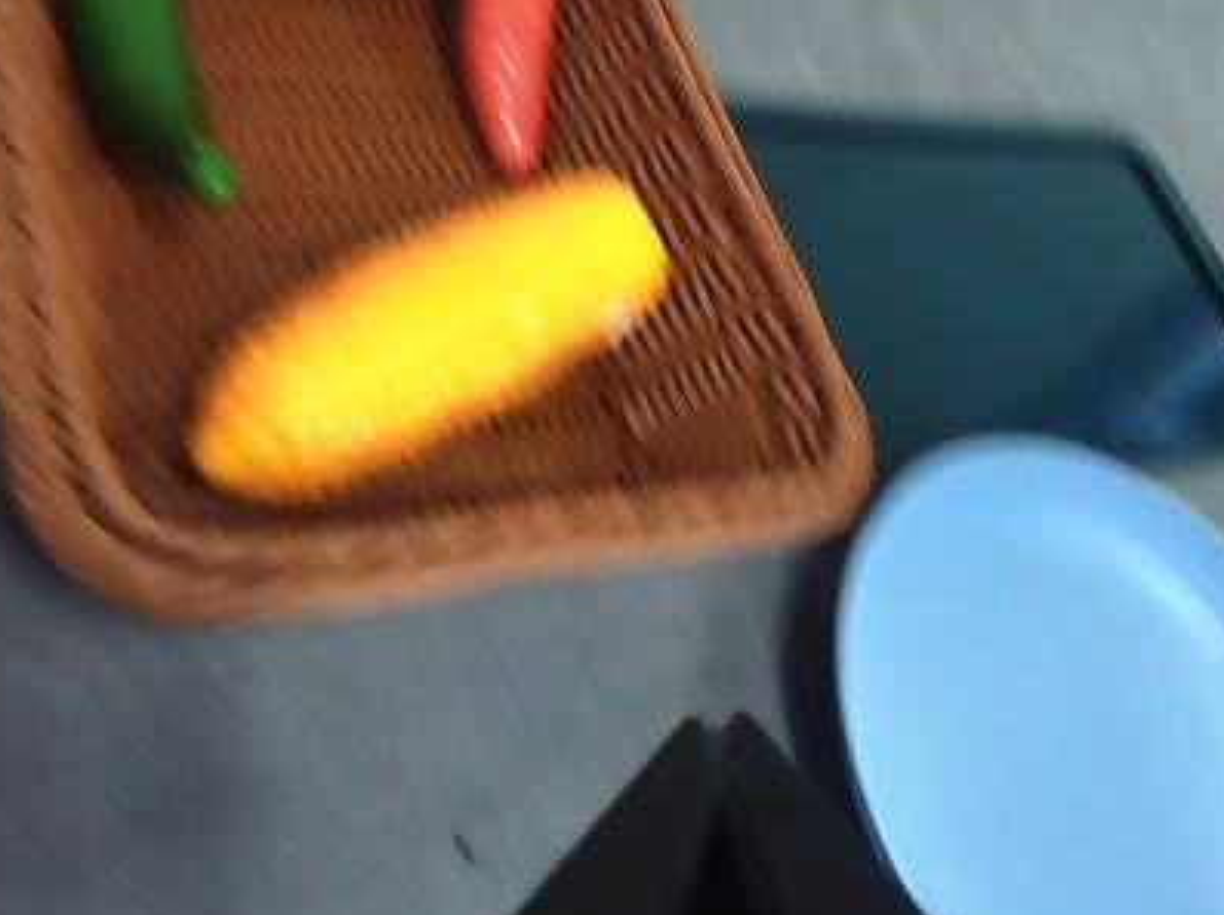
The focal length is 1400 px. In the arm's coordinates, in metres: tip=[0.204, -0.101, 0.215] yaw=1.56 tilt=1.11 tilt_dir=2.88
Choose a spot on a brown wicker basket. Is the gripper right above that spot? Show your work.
Brown wicker basket: pixel (78, 537)
Spot straight below the gripper: below the image
Gap right in the image ≈ -0.063 m
Gap up in the image ≈ 0.084 m
Image right, in the arm's axes = (cos(yaw), sin(yaw)) = (cos(1.56), sin(1.56)) = (0.011, 1.000)
Image up, in the arm's axes = (-sin(yaw), cos(yaw)) = (-1.000, 0.011)
Move = gap right × image right + gap up × image up = -0.063 × (0.011, 1.000) + 0.084 × (-1.000, 0.011) = (-0.085, -0.062) m
Goal = tip + move = (0.204, -0.101) + (-0.085, -0.062) = (0.119, -0.163) m
Distance to move = √((-0.085)² + (-0.062)²) = 0.105 m
Lined up (within 0.02 m)? 0.105 ≥ 0.02, so no
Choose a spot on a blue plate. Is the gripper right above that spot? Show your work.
Blue plate: pixel (1117, 774)
Spot straight below the gripper: below the image
Gap right in the image ≈ 0.230 m
Gap up in the image ≈ 0.132 m
Image right, in the arm's axes = (cos(yaw), sin(yaw)) = (cos(1.56), sin(1.56)) = (0.011, 1.000)
Image up, in the arm's axes = (-sin(yaw), cos(yaw)) = (-1.000, 0.011)
Move = gap right × image right + gap up × image up = 0.230 × (0.011, 1.000) + 0.132 × (-1.000, 0.011) = (-0.129, 0.231) m
Goal = tip + move = (0.204, -0.101) + (-0.129, 0.231) = (0.075, 0.130) m
Distance to move = √((-0.129)² + 0.231²) = 0.265 m
Lined up (within 0.02 m)? 0.265 ≥ 0.02, so no
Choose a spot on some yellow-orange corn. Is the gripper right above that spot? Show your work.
Yellow-orange corn: pixel (423, 331)
Spot straight below the gripper: below the image
Gap right in the image ≈ -0.010 m
Gap up in the image ≈ 0.162 m
Image right, in the arm's axes = (cos(yaw), sin(yaw)) = (cos(1.56), sin(1.56)) = (0.011, 1.000)
Image up, in the arm's axes = (-sin(yaw), cos(yaw)) = (-1.000, 0.011)
Move = gap right × image right + gap up × image up = -0.010 × (0.011, 1.000) + 0.162 × (-1.000, 0.011) = (-0.162, -0.008) m
Goal = tip + move = (0.204, -0.101) + (-0.162, -0.008) = (0.042, -0.109) m
Distance to move = √((-0.162)² + (-0.008)²) = 0.162 m
Lined up (within 0.02 m)? 0.162 ≥ 0.02, so no
